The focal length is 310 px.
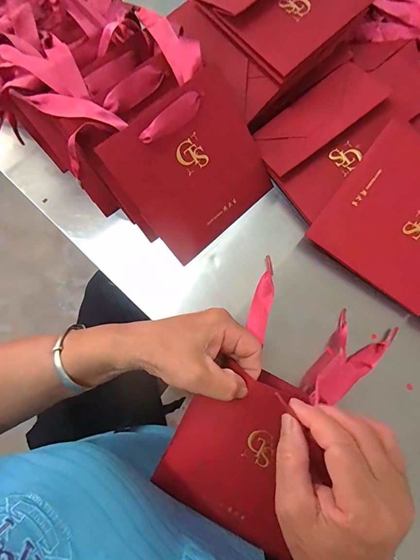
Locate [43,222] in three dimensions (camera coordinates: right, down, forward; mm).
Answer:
(-651, -223, 1215)

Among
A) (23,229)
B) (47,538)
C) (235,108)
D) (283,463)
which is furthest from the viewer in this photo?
(23,229)

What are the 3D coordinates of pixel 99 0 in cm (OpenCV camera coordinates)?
(-11.4, -28.8, 32.0)

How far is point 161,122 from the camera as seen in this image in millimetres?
265

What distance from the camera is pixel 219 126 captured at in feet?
0.974

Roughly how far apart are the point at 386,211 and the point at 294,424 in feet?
0.735

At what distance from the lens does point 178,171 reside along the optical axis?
0.296 m

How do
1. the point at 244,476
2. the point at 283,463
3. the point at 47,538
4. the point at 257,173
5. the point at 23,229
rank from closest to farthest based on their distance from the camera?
the point at 47,538 < the point at 283,463 < the point at 244,476 < the point at 257,173 < the point at 23,229

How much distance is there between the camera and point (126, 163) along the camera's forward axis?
275 mm

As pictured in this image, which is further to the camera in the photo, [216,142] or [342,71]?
[342,71]

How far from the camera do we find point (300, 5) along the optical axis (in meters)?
0.329

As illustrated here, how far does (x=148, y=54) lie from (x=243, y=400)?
319 mm

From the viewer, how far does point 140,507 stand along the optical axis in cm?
21.5

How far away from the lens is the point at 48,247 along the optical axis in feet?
4.158

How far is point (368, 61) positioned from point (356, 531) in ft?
1.442

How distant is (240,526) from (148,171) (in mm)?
328

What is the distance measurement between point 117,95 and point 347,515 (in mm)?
353

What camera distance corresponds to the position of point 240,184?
1.089 ft

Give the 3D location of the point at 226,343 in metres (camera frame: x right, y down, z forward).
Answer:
(0.013, 0.052, 0.253)

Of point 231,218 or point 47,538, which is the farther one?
point 231,218

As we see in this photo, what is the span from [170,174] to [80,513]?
0.267 m

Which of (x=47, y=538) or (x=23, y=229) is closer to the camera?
(x=47, y=538)

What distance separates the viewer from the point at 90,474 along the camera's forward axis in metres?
0.213
